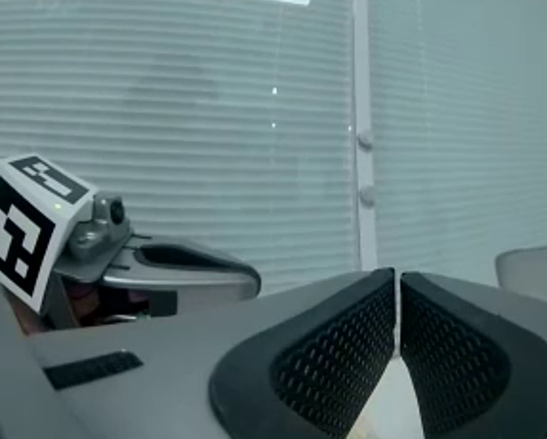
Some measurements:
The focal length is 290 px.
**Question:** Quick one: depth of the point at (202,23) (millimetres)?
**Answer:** 499 mm.

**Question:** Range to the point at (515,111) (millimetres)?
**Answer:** 541 mm.

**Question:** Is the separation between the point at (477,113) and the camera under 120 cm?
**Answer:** Yep.

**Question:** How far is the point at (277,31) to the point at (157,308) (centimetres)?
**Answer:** 51.3 cm.

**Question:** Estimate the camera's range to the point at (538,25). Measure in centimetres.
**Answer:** 51.3 cm.

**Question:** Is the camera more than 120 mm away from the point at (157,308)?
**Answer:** Yep.

